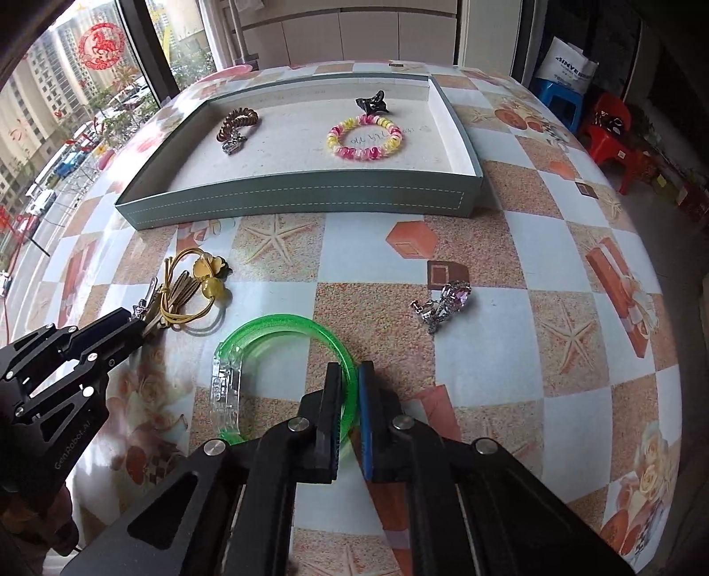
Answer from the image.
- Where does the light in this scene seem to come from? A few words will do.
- Daylight from the window at left
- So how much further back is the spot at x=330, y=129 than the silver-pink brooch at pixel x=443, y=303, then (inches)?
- about 3.5 inches
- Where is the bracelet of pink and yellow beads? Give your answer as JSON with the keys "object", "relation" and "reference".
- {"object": "pink and yellow beaded bracelet", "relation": "in", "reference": "shallow box with a white inside"}
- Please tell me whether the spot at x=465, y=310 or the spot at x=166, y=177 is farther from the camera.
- the spot at x=166, y=177
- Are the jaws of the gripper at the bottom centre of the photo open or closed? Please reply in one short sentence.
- The gripper's jaws are nearly closed, with only a narrow gap between them.
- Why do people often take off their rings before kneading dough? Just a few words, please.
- To keep dough from sticking to them
